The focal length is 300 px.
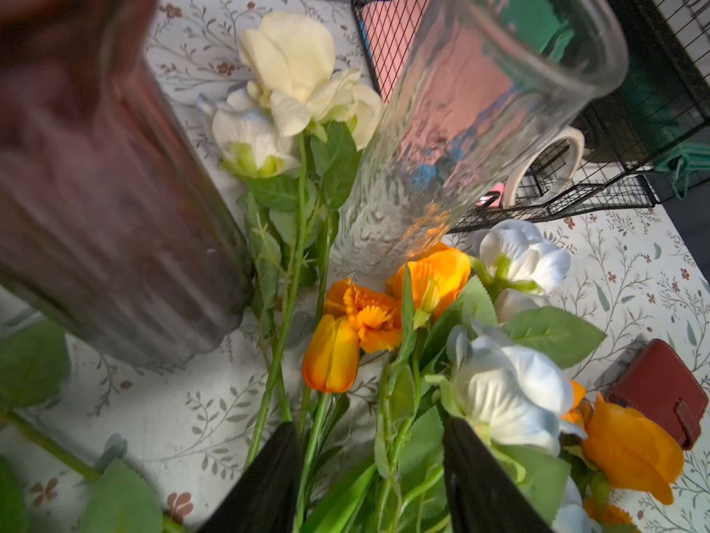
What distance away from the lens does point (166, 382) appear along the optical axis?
0.202 metres

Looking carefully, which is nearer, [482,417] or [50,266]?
[50,266]

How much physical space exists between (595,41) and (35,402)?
31.7 centimetres

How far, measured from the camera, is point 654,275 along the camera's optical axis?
0.365m

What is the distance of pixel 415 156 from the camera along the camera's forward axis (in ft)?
0.470

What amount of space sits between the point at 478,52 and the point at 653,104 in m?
0.297

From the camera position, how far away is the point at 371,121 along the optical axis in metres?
0.251

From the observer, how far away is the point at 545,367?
0.482ft

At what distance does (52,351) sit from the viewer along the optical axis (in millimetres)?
189

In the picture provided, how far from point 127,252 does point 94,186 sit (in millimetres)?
29

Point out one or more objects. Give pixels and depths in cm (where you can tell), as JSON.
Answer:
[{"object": "white rose", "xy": [510, 388], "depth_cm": 14.8}, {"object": "purple vase", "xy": [80, 194], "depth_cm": 7.5}, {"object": "orange tulip", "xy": [333, 352], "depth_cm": 17.6}, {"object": "clear vase", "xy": [451, 137]}]

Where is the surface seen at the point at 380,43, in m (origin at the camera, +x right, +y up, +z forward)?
(0.030, 0.247, 0.351)

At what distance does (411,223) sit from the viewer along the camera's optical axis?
0.181 metres

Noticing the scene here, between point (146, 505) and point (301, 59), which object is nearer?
point (146, 505)

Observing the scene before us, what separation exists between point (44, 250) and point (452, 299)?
20.3 centimetres

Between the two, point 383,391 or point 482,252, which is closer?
point 383,391

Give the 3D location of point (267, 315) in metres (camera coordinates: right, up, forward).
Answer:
(-0.059, -0.031, 0.205)

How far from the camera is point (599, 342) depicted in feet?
0.568
